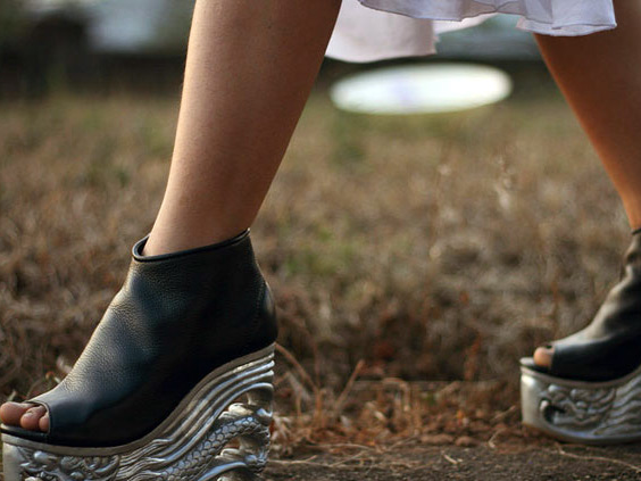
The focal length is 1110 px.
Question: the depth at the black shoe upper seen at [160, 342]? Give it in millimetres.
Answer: 873 mm.

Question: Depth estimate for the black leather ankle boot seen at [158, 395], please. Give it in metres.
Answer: The black leather ankle boot seen at [158, 395] sits about 0.875 m away.

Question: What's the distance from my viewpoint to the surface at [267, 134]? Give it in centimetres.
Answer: Roughly 88.5 cm.

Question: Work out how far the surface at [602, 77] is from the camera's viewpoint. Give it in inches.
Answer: Roughly 41.8 in from the viewpoint.

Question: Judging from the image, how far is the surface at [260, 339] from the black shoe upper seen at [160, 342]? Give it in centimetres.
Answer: About 8.4 cm, straight-line.

